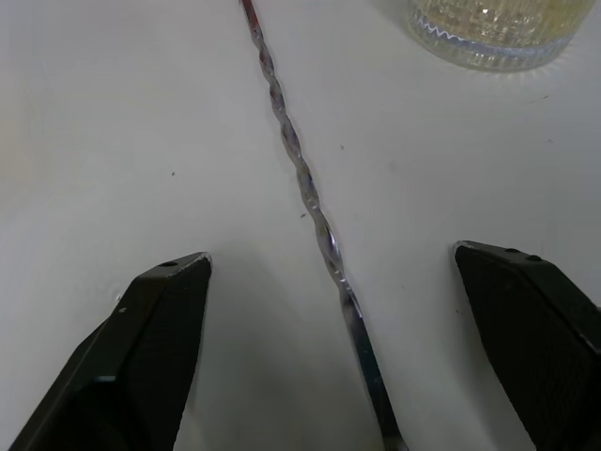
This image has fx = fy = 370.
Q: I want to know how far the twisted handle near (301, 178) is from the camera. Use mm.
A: 122 millimetres
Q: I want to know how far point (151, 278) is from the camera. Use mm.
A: 75 millimetres
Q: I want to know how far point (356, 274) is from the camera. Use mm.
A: 105 millimetres
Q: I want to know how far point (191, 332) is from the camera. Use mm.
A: 81 millimetres
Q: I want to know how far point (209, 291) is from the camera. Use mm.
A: 104 millimetres
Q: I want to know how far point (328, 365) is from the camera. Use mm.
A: 93 millimetres
